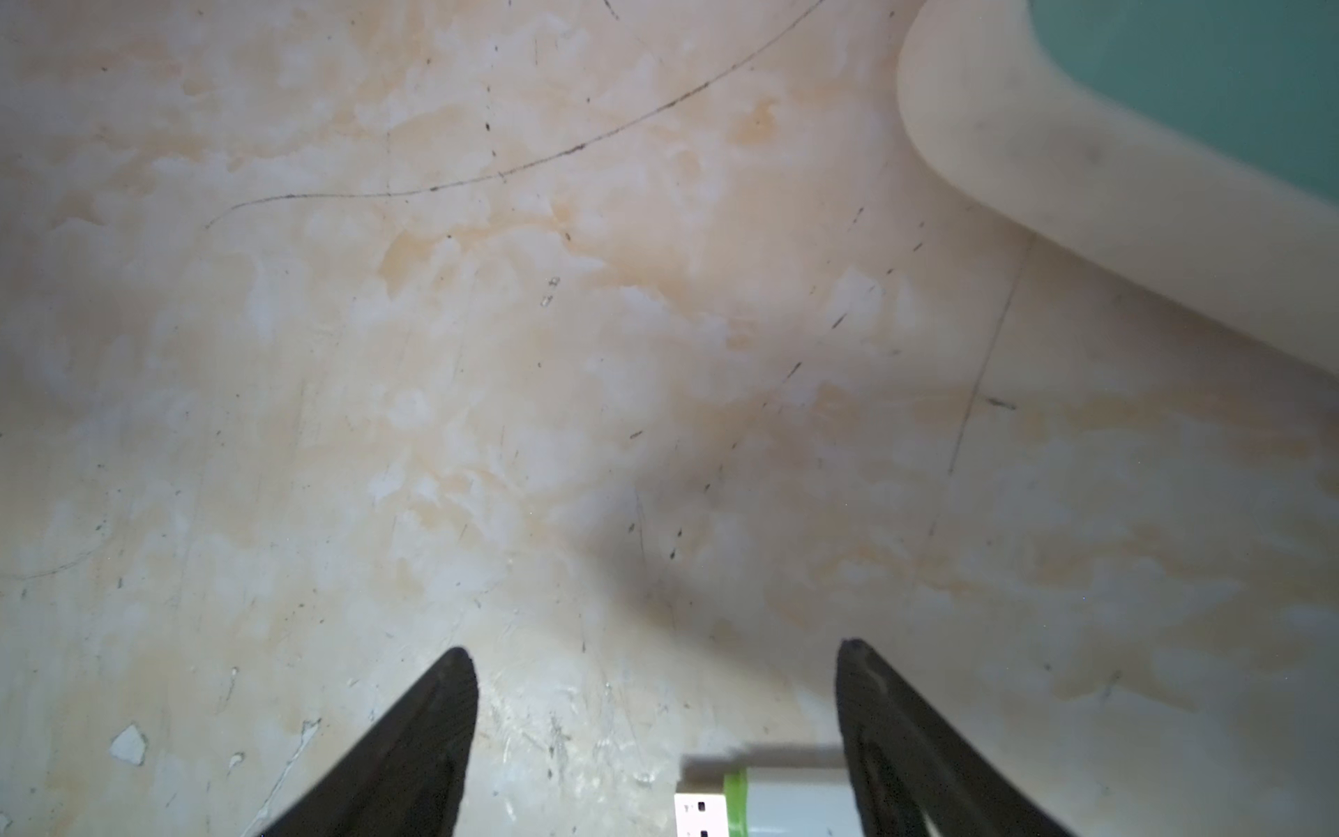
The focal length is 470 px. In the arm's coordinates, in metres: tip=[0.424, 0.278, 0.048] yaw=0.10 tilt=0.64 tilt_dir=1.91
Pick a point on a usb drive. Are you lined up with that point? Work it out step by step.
Usb drive: pixel (769, 804)
Where the gripper would land, going straight down: (675, 628)
Gap right in the picture ≈ 0.023 m
Gap up in the picture ≈ -0.035 m
Picture right, in the arm's axes = (cos(yaw), sin(yaw)) = (cos(0.10), sin(0.10)) = (0.995, 0.100)
Picture up, in the arm's axes = (-sin(yaw), cos(yaw)) = (-0.100, 0.995)
Move = gap right * picture right + gap up * picture up = 0.023 * (0.995, 0.100) + (-0.035) * (-0.100, 0.995) = (0.026, -0.033) m
New position = tip + move = (0.424, 0.278) + (0.026, -0.033) = (0.450, 0.245) m
Length of the move = sqrt(0.026^2 + (-0.033)^2) = 0.042 m
Lined up (within 0.02 m)? 0.042 >= 0.02, so no
